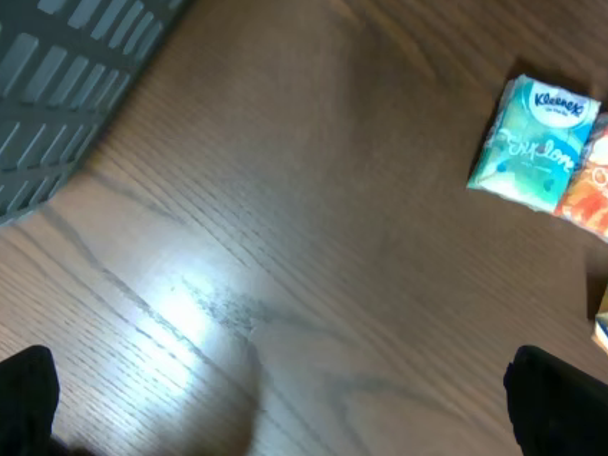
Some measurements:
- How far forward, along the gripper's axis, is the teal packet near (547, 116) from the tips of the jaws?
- 0.208 m in the pointing direction.
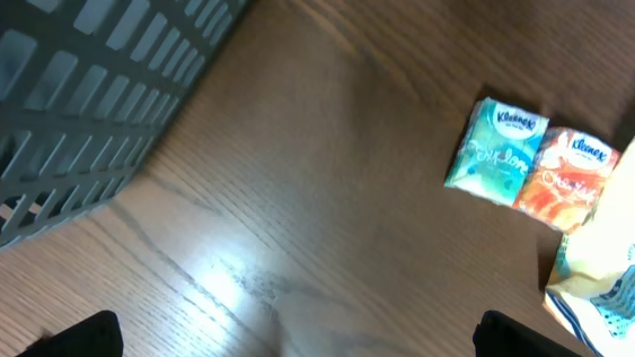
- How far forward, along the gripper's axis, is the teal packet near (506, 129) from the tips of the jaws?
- 0.208 m in the pointing direction.
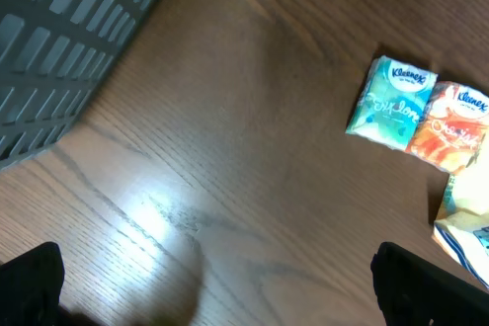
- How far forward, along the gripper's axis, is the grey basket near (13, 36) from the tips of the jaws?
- 0.089 m in the pointing direction.
